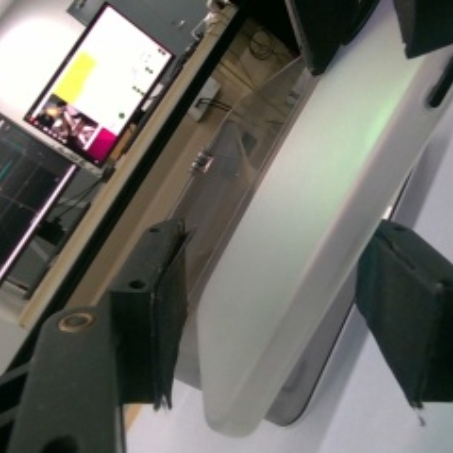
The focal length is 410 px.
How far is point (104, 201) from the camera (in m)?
1.43
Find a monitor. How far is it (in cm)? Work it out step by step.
Location: (112, 68)
Edge pixels: (61, 144), (140, 31)
Apparent span = sqrt((140 - 61)^2 + (144 - 31)^2) = 138 px
Real span ≈ 59.4 cm
Depth = focal length * real span / apparent span = 410 * 59.4 / 138 = 176.5 cm
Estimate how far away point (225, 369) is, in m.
0.11
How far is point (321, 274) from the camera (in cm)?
9.0
